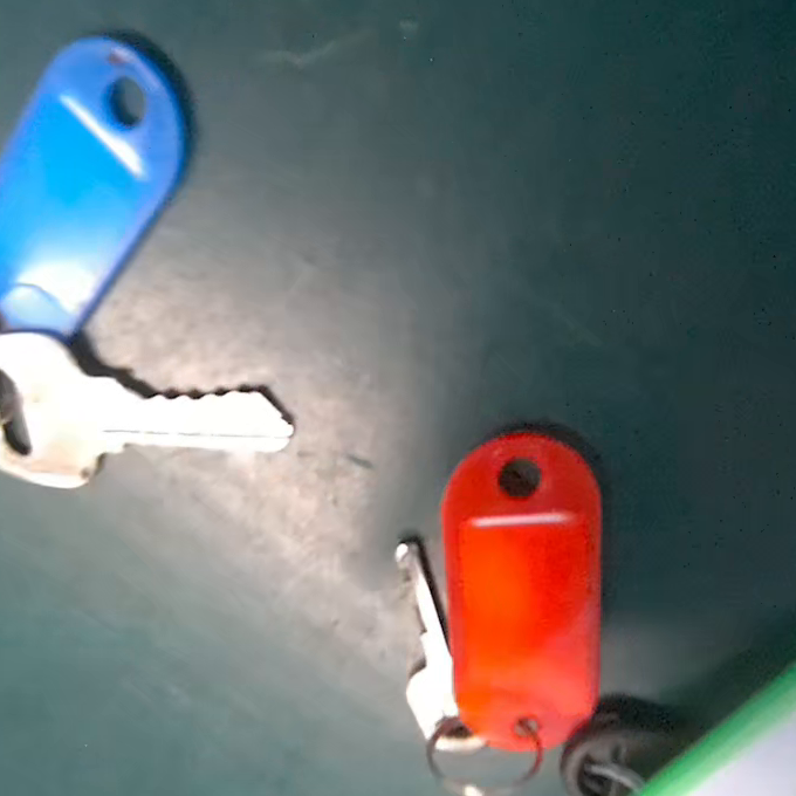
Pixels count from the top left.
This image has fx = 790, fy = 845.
Prompt: For the blue-tagged key at (67, 176) to end up horizontally centred in the image, which way sideways does it need to move?
Response: right

Prompt: From the viewpoint of the camera, is the green-tagged key at (762, 783) to the right or left of the blue-tagged key at (67, 176)?
Response: right

Prompt: Where is the green-tagged key at (762, 783) relative to the red-tagged key at (525, 601) in the image, left or right?
Response: right

Prompt: On screen, relative to the red-tagged key at (525, 601), is the blue-tagged key at (67, 176) up or down?
Response: up

Prompt: Based on the image, is the red-tagged key at (525, 601) less than 10 millimetres across?
Response: No

Prompt: If the robot picked up the green-tagged key at (762, 783) and carried it over to the red-tagged key at (525, 601), would it move up or down in the image?
Response: up

